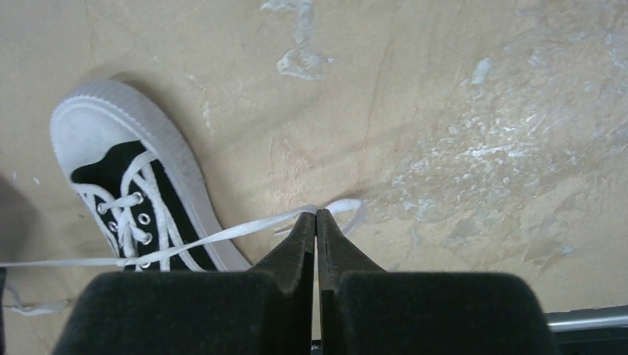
The distance from the camera to the spot at pixel (184, 257) is 0.256 m.
In the comparison between the spot at pixel (182, 72) and the spot at pixel (438, 322), the closer to the camera is the spot at pixel (438, 322).
The real-world distance between the spot at pixel (443, 327) and the spot at pixel (127, 193) is approximately 0.262 m.
Along the camera's viewing axis, the spot at pixel (600, 234) is 0.227 m out.
